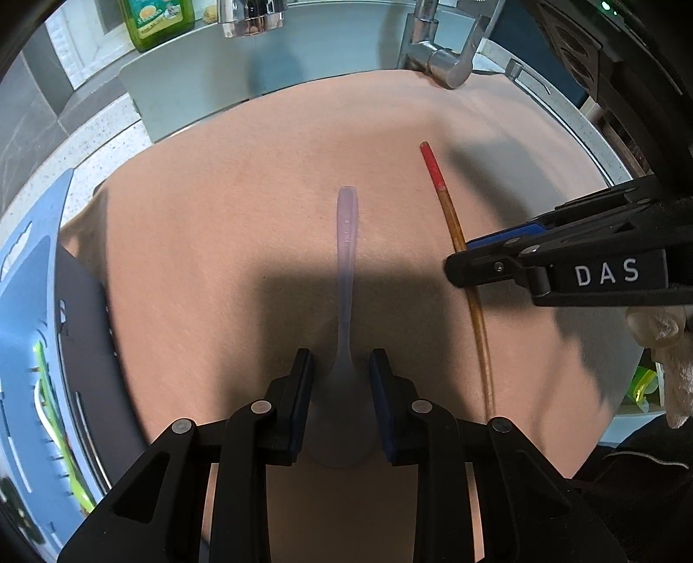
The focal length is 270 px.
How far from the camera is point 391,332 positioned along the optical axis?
0.131m

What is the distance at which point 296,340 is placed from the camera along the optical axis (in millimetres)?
128

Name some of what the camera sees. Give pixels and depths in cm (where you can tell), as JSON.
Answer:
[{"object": "green bottle", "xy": [158, 19]}, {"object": "translucent spoon", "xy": [346, 242], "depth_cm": 14.5}]

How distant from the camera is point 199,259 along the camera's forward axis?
139mm

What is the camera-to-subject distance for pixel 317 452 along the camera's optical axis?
0.111 meters

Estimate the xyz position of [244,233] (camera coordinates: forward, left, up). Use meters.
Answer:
(0.144, 0.056, 0.031)

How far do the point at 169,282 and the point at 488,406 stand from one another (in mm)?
196

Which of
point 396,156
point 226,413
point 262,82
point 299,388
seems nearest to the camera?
point 299,388

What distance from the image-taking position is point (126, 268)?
0.446ft

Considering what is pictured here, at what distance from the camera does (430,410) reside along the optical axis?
0.247 ft

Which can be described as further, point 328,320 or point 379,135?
point 379,135

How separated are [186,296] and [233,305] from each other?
31 mm

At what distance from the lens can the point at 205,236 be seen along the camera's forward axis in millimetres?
143

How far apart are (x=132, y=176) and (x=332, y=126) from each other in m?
0.176

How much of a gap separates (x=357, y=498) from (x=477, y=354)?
99mm

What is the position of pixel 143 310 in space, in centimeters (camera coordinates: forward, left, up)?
(12.8, 12.1, -1.4)

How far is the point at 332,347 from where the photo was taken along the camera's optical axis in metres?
0.127

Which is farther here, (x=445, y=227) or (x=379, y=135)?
(x=379, y=135)
